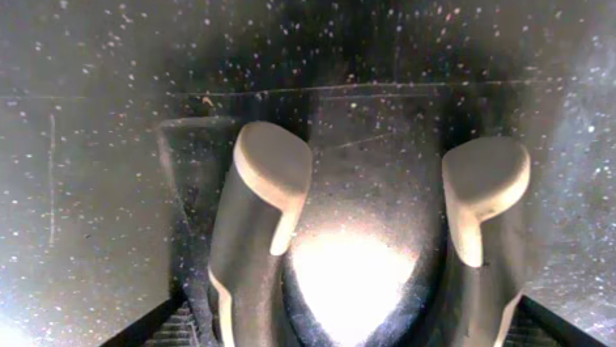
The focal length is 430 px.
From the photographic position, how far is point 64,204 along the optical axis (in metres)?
0.086

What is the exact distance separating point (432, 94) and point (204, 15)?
39 mm

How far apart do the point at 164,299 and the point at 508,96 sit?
0.271ft

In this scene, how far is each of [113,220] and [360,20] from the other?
0.062m

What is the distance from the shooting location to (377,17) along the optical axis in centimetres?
6.4

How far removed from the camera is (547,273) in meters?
0.089

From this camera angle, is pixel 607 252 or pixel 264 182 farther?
pixel 607 252

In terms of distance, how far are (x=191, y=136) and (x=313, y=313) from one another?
0.049 m

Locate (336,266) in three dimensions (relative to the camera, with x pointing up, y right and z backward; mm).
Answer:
(-20, 6, -90)

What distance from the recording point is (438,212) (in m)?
0.083

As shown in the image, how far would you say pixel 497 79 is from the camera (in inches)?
2.67

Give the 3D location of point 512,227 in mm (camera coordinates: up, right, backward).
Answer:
(-8, 31, -63)

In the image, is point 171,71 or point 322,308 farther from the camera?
point 322,308

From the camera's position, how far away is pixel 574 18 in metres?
0.063

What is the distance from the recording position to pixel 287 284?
0.307 ft

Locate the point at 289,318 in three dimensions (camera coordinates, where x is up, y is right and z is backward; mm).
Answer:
(-33, -4, -98)

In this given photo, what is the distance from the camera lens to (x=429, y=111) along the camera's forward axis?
2.81 inches

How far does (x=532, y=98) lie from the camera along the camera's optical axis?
7.0cm

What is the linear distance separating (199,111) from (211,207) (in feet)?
0.065
